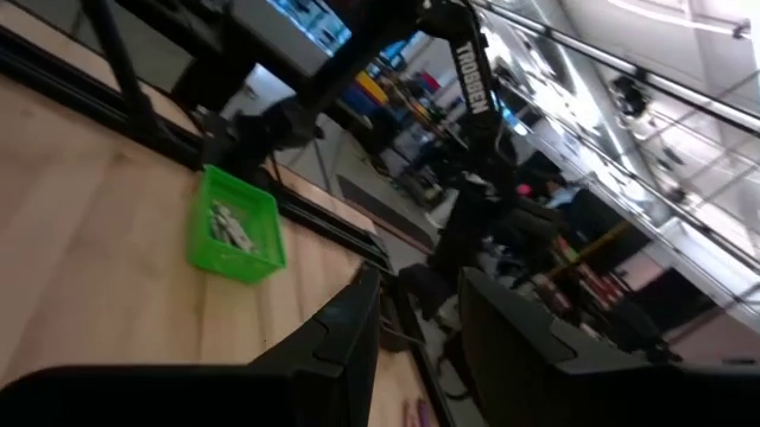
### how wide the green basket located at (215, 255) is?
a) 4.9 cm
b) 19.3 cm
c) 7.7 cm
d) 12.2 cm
d

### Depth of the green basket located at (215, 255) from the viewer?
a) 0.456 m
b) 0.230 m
a

